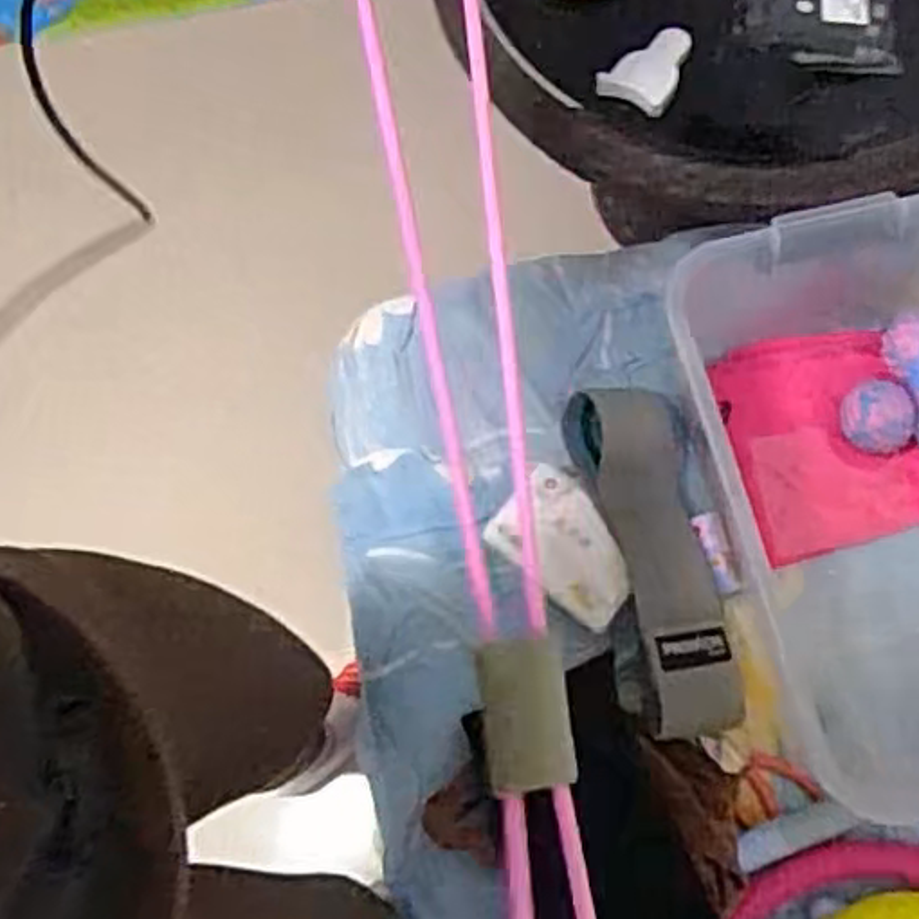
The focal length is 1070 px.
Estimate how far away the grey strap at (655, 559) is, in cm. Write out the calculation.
Opposite edges: (611, 388), (702, 743)
Real span ~ 33.7 cm
Span in the image = sqrt((702 - 611)**2 + (743 - 388)**2) = 366 px
Depth = focal length * real span / span in the image = 1070 * 33.7 / 366 = 98.5 cm
